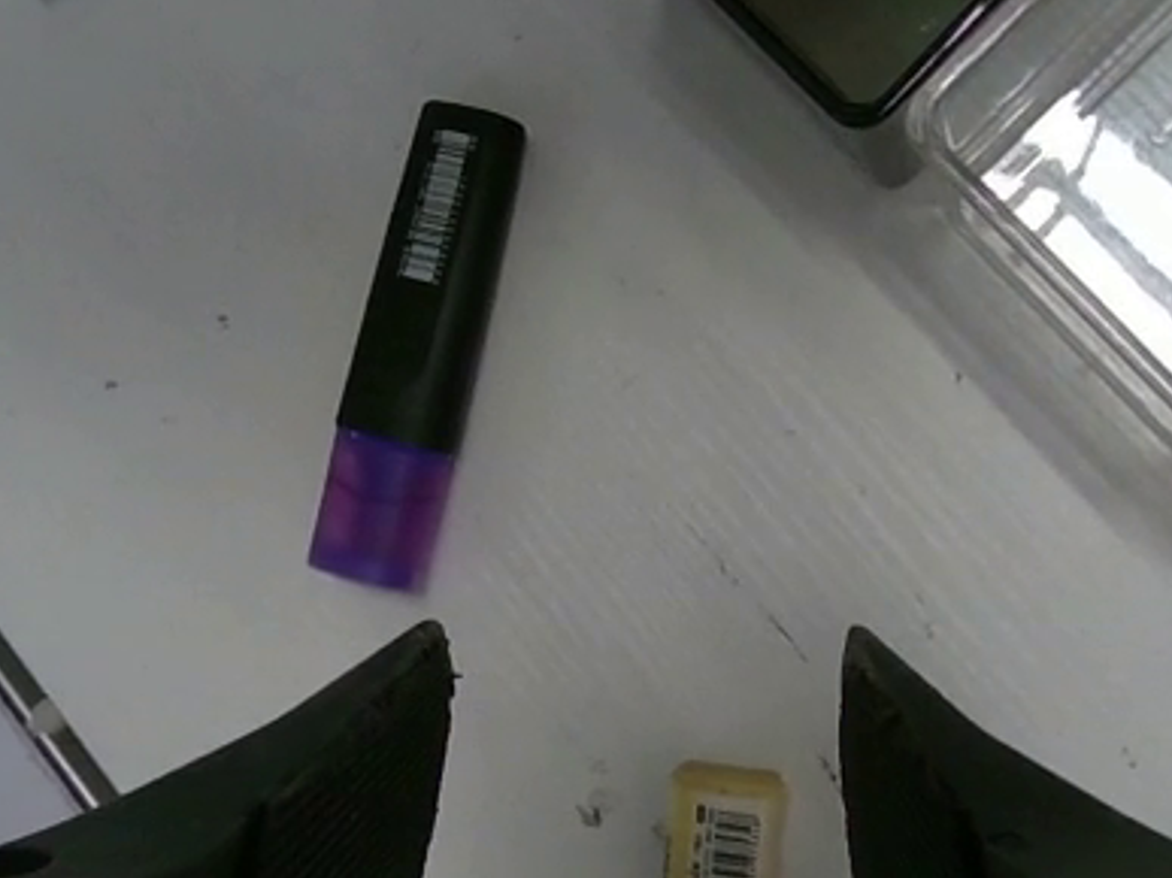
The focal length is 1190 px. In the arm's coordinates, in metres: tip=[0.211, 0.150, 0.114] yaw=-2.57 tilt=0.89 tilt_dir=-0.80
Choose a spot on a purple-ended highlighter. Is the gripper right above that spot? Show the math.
Purple-ended highlighter: at (419, 352)
Spot straight below the gripper: (780, 588)
Gap right in the image ≈ -0.075 m
Gap up in the image ≈ 0.050 m
Image right, in the arm's axes = (cos(yaw), sin(yaw)) = (cos(-2.57), sin(-2.57)) = (-0.841, -0.541)
Image up, in the arm's axes = (-sin(yaw), cos(yaw)) = (0.541, -0.841)
Move = gap right * image right + gap up * image up = -0.075 * (-0.841, -0.541) + 0.050 * (0.541, -0.841) = (0.090, -0.001) m
Target = tip + move = (0.211, 0.150) + (0.090, -0.001) = (0.301, 0.149) m
Distance to move = sqrt(0.090^2 + (-0.001)^2) = 0.090 m
Lined up (within 0.02 m)? 0.090 >= 0.02, so no
